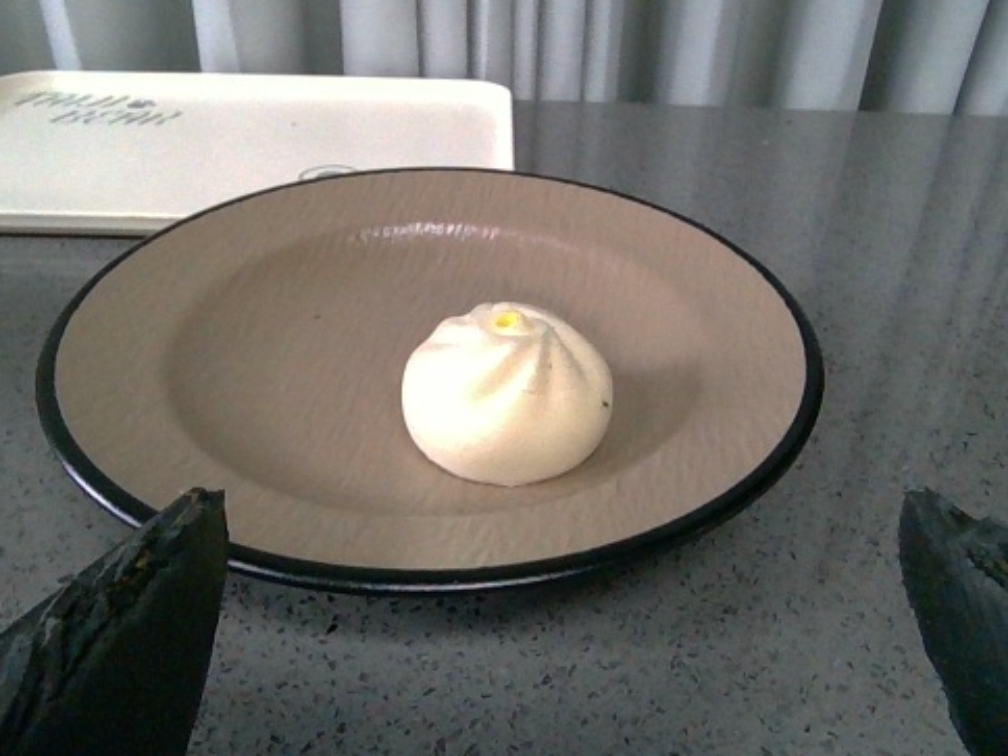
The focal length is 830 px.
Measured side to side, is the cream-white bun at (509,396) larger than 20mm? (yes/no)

yes

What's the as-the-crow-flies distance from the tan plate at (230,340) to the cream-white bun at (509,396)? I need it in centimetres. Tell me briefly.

The tan plate at (230,340) and the cream-white bun at (509,396) are 10.9cm apart.

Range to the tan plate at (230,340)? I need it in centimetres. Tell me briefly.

The distance between the lens and the tan plate at (230,340) is 26.9cm.

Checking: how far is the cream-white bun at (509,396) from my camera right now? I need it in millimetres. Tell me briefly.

The cream-white bun at (509,396) lies at roughly 207mm from the camera.

